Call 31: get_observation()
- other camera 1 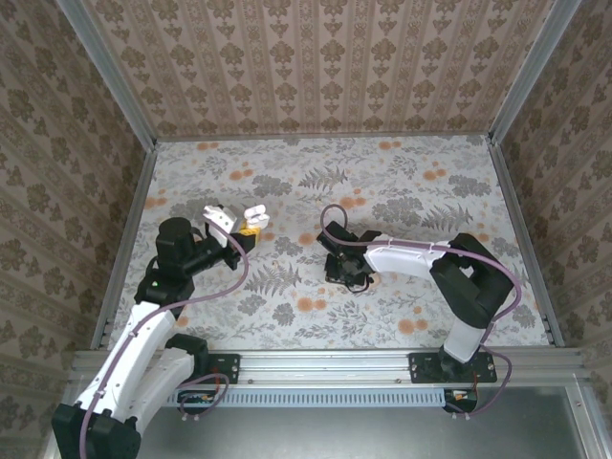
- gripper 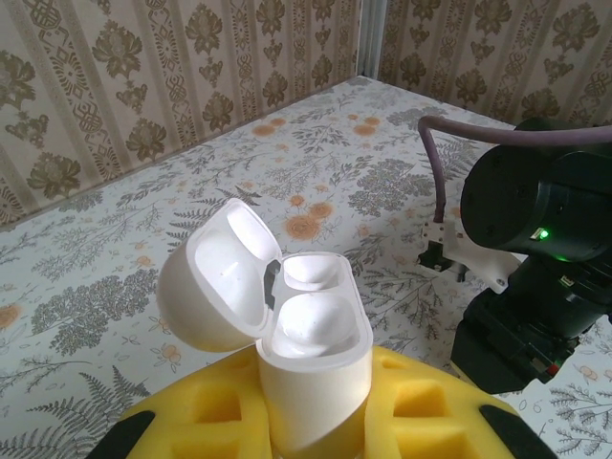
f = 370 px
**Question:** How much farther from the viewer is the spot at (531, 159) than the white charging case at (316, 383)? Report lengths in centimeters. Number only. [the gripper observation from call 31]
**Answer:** 12.2

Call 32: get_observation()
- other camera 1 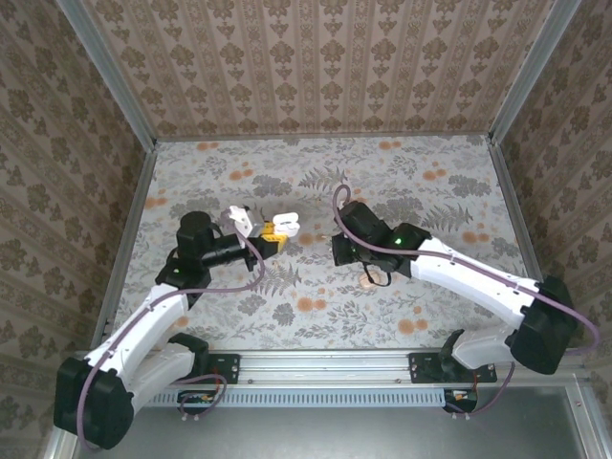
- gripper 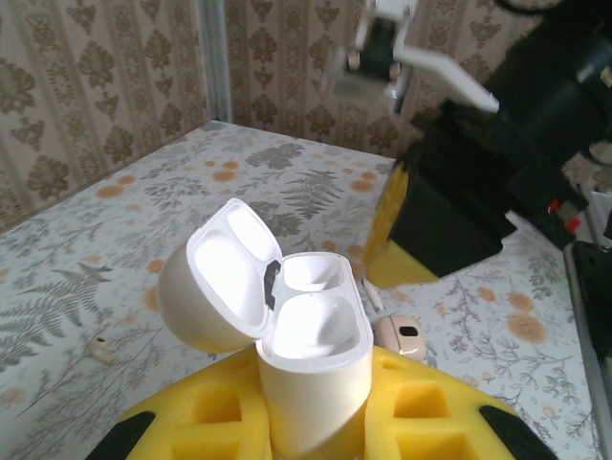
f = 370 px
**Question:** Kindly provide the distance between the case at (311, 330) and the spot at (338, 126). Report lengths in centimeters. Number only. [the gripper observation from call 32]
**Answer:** 77.9

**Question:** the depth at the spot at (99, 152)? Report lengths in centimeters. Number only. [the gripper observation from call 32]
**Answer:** 64.4

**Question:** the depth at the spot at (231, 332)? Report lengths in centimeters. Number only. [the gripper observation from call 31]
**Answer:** 5.9

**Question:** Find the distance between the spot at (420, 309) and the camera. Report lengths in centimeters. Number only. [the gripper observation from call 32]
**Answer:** 41.8

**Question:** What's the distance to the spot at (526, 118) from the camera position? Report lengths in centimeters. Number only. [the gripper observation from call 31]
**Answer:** 73.2

